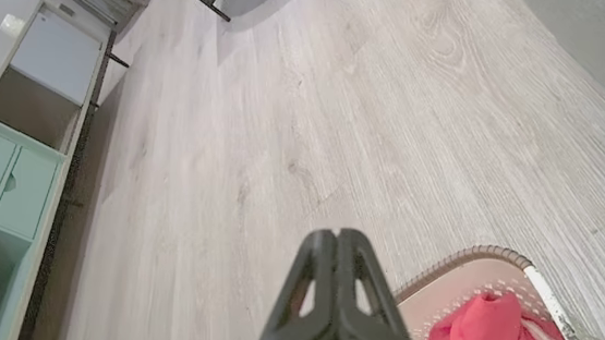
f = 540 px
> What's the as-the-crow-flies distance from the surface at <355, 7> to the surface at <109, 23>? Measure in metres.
2.979 metres.
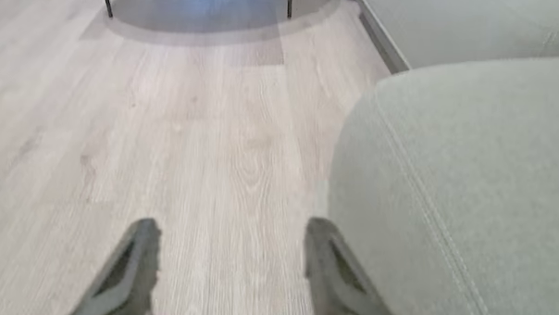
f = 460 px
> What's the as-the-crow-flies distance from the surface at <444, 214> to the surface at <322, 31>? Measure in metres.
1.280 metres.
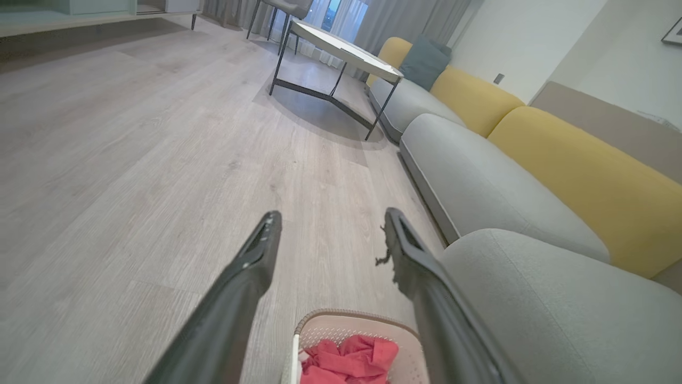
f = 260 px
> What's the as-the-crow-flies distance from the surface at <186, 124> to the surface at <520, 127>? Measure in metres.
1.960 metres.
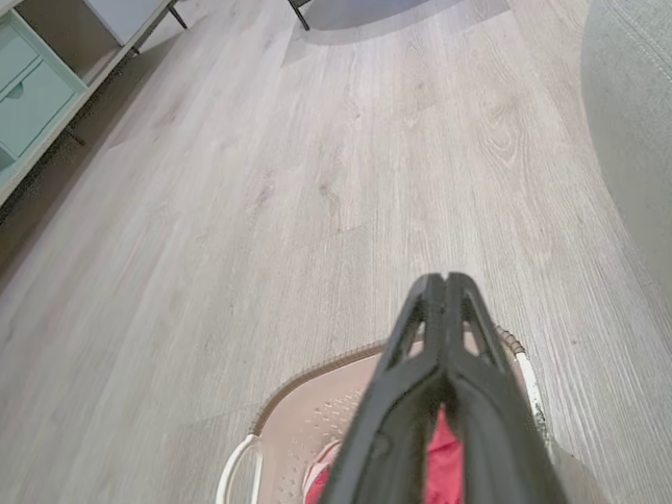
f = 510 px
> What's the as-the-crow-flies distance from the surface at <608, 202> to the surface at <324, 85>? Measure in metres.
0.945 metres.
